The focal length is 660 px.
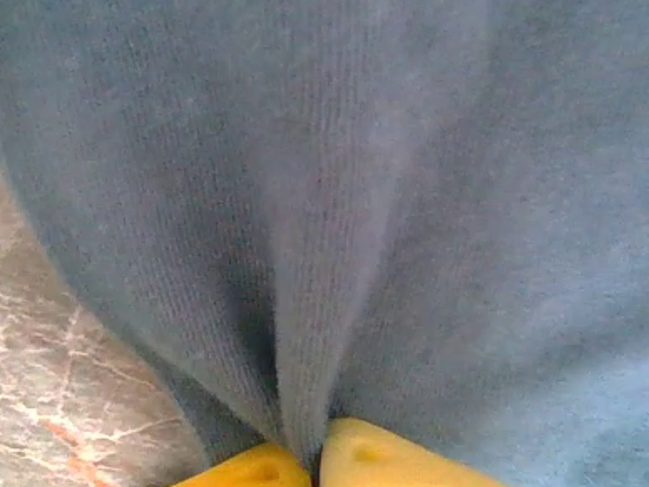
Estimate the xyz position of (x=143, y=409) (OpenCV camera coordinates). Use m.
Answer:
(-0.025, 0.022, 0.090)

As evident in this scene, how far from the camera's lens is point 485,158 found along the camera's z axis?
0.076 metres

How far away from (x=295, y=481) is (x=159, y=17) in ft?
0.173

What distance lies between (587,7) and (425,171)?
0.078ft

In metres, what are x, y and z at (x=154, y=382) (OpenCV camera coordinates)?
(-0.023, 0.018, 0.088)

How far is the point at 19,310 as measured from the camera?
8.1 cm

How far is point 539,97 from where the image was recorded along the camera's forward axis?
72 mm

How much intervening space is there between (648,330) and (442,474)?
0.035 metres

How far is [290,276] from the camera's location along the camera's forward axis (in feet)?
0.256

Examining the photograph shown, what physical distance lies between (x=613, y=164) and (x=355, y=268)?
0.032 metres

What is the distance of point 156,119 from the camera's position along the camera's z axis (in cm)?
6.9

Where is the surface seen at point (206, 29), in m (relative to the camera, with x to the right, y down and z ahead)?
(-0.012, -0.021, 0.064)

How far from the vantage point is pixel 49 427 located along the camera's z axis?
0.303 ft

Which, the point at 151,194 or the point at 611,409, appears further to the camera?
the point at 611,409

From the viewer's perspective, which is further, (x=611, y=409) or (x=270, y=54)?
(x=611, y=409)

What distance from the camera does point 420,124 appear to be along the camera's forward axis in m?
0.071

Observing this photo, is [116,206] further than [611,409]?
No

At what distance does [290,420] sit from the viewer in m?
0.085

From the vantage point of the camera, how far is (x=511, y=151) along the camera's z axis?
75 mm
